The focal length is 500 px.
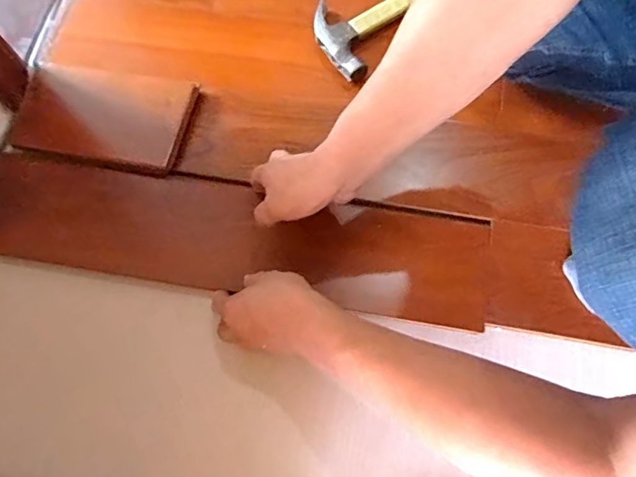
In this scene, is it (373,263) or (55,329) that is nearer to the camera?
(373,263)

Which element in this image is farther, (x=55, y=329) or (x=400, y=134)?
(x=55, y=329)

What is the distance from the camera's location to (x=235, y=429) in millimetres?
574

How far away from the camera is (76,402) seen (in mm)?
590

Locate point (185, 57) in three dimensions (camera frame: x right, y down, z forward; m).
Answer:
(-0.178, -0.243, 0.676)

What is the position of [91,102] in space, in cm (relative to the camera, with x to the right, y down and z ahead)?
(-28.8, -17.4, 64.5)

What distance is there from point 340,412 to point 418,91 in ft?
1.18

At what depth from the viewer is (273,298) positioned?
1.500 feet

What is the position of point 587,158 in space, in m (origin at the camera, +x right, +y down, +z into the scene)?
(0.330, -0.098, 0.597)

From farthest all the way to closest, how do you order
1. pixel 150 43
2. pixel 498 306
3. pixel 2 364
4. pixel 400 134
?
pixel 150 43 > pixel 2 364 > pixel 498 306 > pixel 400 134

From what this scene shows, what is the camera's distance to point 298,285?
1.492ft

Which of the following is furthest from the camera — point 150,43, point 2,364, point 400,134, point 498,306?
point 150,43

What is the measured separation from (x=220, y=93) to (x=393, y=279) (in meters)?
0.33

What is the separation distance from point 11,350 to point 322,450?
39.3cm

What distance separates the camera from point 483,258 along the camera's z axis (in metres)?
0.57

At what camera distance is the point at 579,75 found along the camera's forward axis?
544 mm

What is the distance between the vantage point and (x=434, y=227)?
23.16 inches

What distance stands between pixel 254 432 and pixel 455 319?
0.856 feet

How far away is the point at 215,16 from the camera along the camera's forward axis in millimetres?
709

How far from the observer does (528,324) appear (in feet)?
1.75

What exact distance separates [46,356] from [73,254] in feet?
0.44

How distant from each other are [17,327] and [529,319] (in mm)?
608
